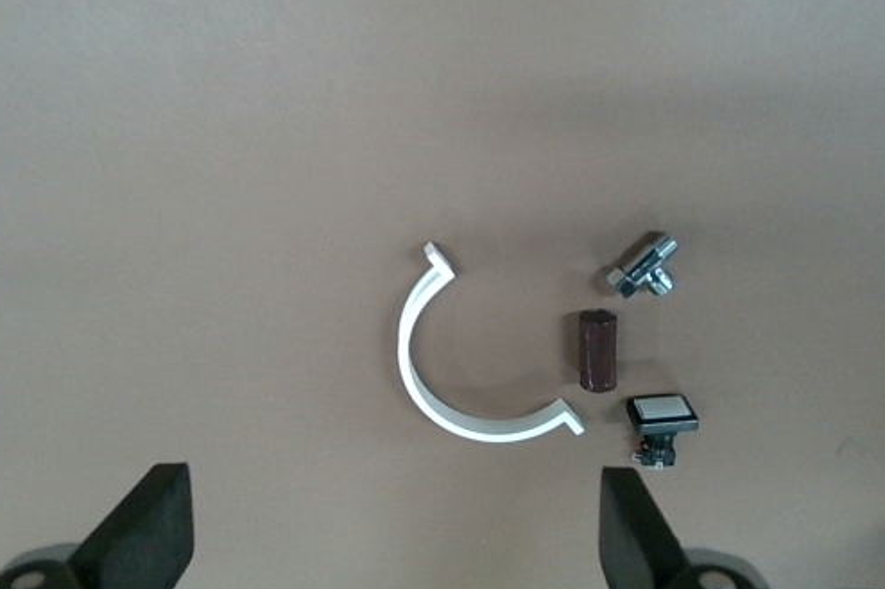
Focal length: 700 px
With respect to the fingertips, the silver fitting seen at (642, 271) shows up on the right side of the frame.
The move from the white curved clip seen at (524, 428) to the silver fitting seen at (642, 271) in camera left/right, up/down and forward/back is 8.7 centimeters to the right, 13.2 centimeters up and 3.5 centimeters back.
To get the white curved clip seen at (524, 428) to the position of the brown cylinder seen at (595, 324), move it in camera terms 5.3 centimeters to the right, 8.9 centimeters up and 2.7 centimeters back.
